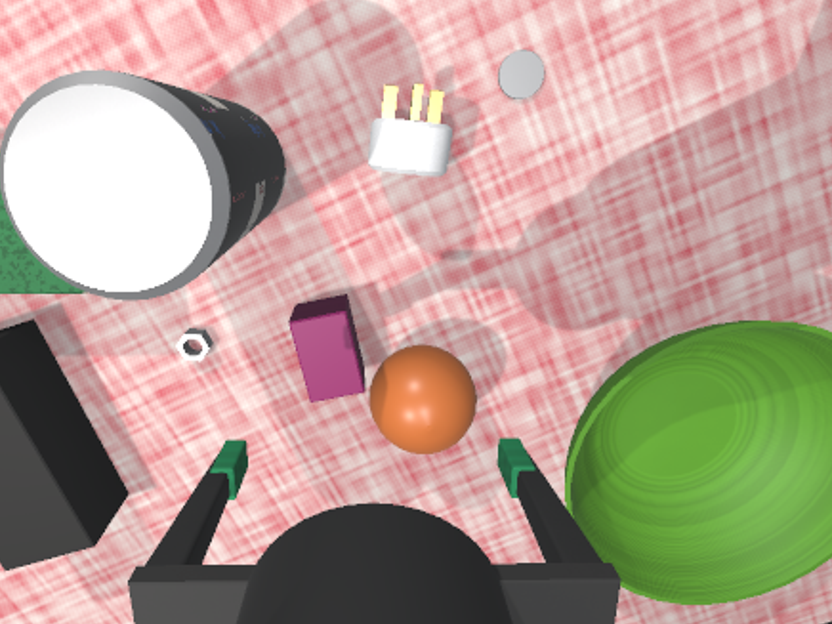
The arm brings its fingertips to the nut by translating the gripper 10.3 cm left, 0.1 cm up and 10.0 cm forward.
The end effector points straight at the plug after shifting 1.7 cm right and 11.5 cm up.
In the wrist camera frame, the gripper points at the block at (327, 348) by going up.
To bring the tool in line with the can, nudge it left.
Looking at the ball and the coin, the one closer to the robot's fingers is the ball.
